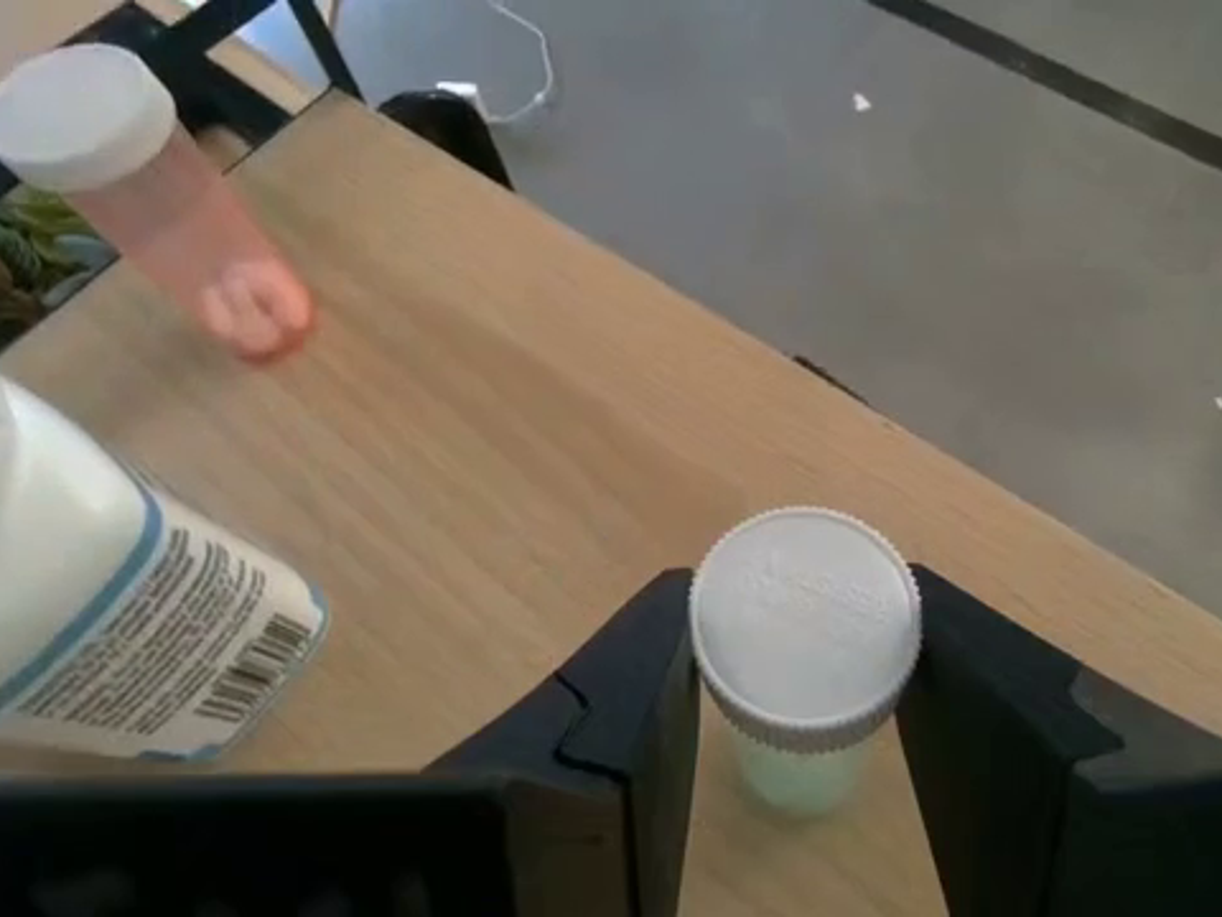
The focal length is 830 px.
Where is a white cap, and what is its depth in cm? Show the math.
Pixel: (803, 620)
Opposite edges: (805, 508), (805, 750)
Size in pixels = 750 - 508 = 242 px
Real size: about 2.6 cm
Depth = focal length * real size / size in pixels = 830 * 2.6 / 242 = 8.9 cm
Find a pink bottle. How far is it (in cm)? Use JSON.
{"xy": [159, 205], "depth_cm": 14.1}
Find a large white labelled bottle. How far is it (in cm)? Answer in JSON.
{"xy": [44, 599], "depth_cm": 9.8}
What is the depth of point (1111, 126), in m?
1.522
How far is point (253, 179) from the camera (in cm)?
20.4
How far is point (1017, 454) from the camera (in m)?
1.241
